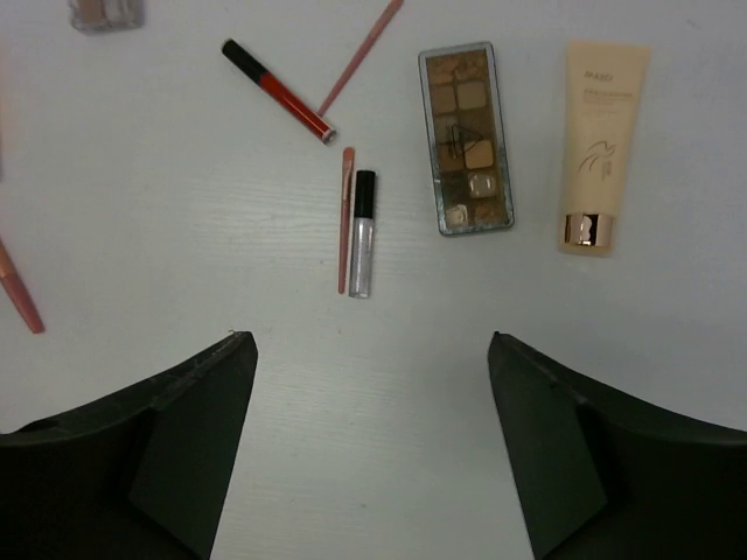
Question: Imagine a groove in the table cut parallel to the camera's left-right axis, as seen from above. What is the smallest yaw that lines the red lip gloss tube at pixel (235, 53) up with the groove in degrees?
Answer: 42

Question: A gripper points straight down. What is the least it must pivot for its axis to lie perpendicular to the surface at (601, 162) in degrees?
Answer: 9

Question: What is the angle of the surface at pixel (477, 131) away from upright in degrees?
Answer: 89

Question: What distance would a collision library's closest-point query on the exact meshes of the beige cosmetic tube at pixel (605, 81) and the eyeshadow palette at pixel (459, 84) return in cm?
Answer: 3.0

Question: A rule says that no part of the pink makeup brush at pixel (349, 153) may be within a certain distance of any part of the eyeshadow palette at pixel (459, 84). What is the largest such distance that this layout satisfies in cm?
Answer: 5.3

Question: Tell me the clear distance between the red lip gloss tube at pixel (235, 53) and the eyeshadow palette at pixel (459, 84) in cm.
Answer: 6.4

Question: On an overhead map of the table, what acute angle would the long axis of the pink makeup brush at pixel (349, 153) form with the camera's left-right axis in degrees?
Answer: 88

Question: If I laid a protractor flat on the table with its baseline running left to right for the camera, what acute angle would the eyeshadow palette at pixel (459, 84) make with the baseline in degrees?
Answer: 83

